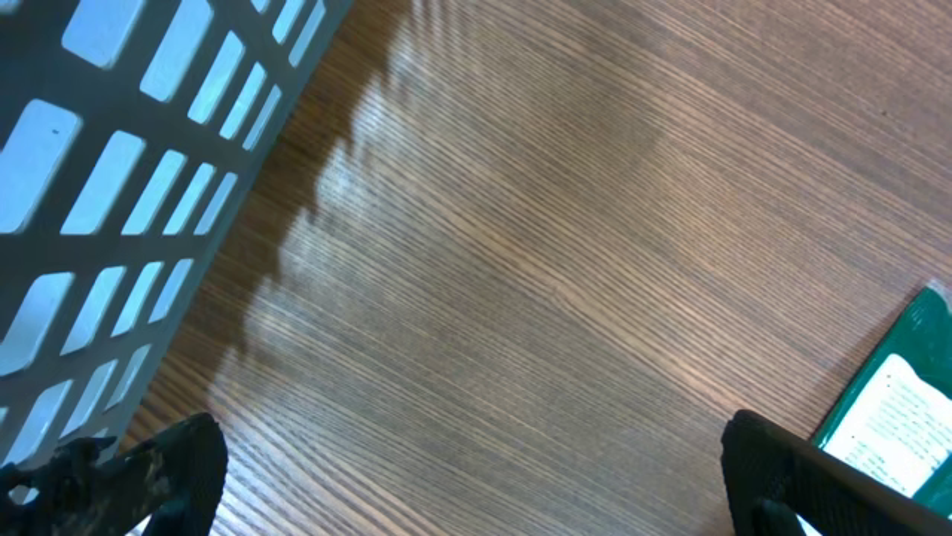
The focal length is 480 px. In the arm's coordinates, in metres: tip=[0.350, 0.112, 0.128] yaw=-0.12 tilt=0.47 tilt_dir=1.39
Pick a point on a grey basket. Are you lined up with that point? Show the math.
Grey basket: pixel (153, 84)
Going straight down, the gripper lands at: (465, 343)
Gap right in the image ≈ -0.088 m
Gap up in the image ≈ 0.084 m
Image right, in the arm's axes = (cos(yaw), sin(yaw)) = (cos(-0.12), sin(-0.12)) = (0.993, -0.120)
Image up, in the arm's axes = (-sin(yaw), cos(yaw)) = (0.120, 0.993)
Move = gap right * image right + gap up * image up = -0.088 * (0.993, -0.120) + 0.084 * (0.120, 0.993) = (-0.077, 0.094) m
New position = tip + move = (0.350, 0.112) + (-0.077, 0.094) = (0.273, 0.206) m
Distance to move = sqrt((-0.077)^2 + 0.094^2) = 0.122 m
Lined up (within 0.02 m)? 0.122 >= 0.02, so no
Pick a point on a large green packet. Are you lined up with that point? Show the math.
Large green packet: pixel (884, 431)
Going straight down, the gripper lands at: (465, 343)
Gap right in the image ≈ 0.215 m
Gap up in the image ≈ -0.044 m
Image right, in the arm's axes = (cos(yaw), sin(yaw)) = (cos(-0.12), sin(-0.12)) = (0.993, -0.120)
Image up, in the arm's axes = (-sin(yaw), cos(yaw)) = (0.120, 0.993)
Move = gap right * image right + gap up * image up = 0.215 * (0.993, -0.120) + (-0.044) * (0.120, 0.993) = (0.208, -0.069) m
New position = tip + move = (0.350, 0.112) + (0.208, -0.069) = (0.558, 0.043) m
Distance to move = sqrt(0.208^2 + (-0.069)^2) = 0.219 m
Lined up (within 0.02 m)? 0.219 >= 0.02, so no
